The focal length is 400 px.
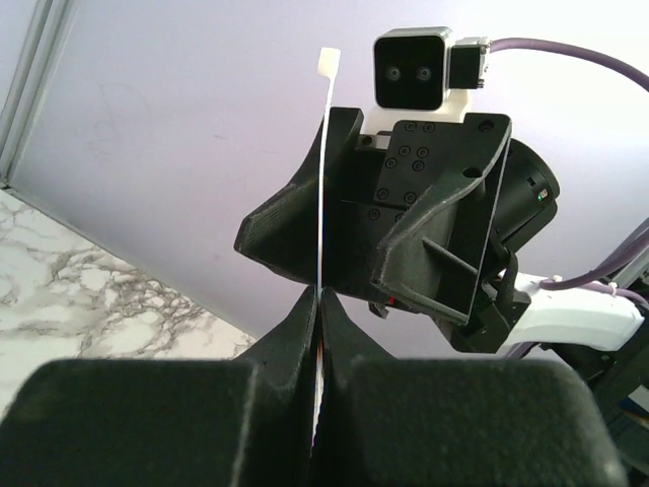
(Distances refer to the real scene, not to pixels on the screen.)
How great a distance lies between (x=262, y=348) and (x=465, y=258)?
0.417 feet

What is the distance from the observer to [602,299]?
1.327 ft

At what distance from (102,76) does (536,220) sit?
0.70 metres

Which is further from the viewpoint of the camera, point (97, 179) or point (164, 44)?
point (97, 179)

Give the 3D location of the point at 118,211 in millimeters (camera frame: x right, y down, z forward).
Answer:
(-385, -62, 738)

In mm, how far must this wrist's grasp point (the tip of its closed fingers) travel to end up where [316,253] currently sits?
56

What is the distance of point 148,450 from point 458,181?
0.17 meters

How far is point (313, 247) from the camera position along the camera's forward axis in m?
0.20

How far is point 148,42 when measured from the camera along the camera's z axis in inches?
25.10

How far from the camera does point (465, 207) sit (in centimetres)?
19.1

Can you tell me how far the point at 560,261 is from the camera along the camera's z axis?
2.275 ft

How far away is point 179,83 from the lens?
65.6cm

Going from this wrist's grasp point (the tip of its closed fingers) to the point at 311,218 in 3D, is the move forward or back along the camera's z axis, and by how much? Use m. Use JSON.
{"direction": "forward", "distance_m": 0.045}

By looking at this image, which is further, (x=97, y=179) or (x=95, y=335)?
(x=97, y=179)

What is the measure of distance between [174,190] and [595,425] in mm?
755

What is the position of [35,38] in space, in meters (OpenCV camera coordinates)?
(-0.464, -0.333, 0.633)

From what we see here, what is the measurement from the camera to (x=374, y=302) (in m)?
0.20

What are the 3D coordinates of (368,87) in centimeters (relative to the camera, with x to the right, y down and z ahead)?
(7.1, -25.1, 63.2)

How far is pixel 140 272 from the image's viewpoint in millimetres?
683

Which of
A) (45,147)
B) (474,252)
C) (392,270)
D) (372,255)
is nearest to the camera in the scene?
(392,270)

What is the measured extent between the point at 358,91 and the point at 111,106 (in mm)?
424

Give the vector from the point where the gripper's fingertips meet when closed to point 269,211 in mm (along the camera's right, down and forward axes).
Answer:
(-16, -32, 13)

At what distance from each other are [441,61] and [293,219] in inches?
5.00

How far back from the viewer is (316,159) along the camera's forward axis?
8.26 inches

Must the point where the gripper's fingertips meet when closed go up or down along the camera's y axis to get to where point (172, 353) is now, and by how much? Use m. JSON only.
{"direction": "down", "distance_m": 0.140}

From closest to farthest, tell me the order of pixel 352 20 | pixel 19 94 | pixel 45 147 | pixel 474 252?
pixel 474 252 < pixel 352 20 < pixel 19 94 < pixel 45 147
